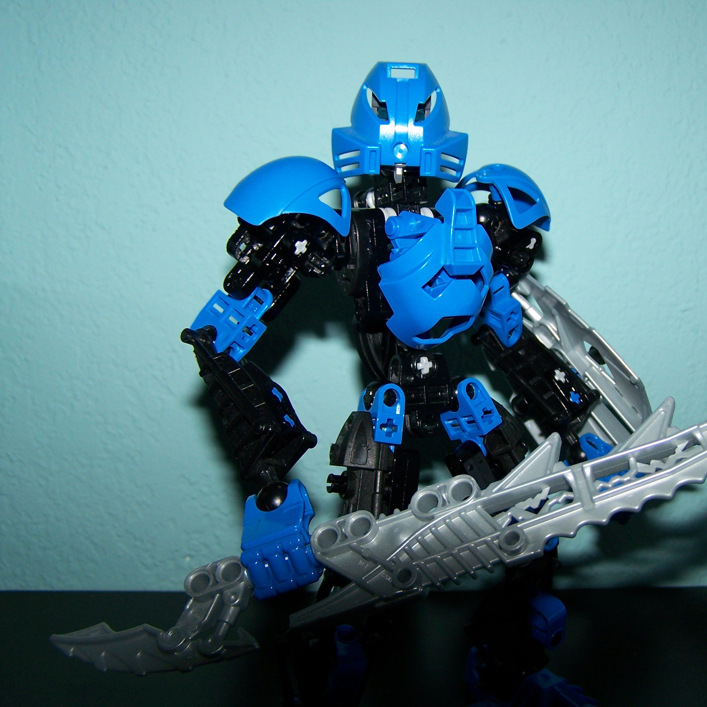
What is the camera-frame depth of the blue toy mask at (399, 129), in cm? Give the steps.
Edge pixels: (331, 136), (467, 136)
Real size across the view ~ 3.8 cm
Size in pixels = 467 - 331 = 136 px
Focal length ~ 1030 px
Depth = focal length * real size / size in pixels = 1030 * 3.8 / 136 = 28.8 cm
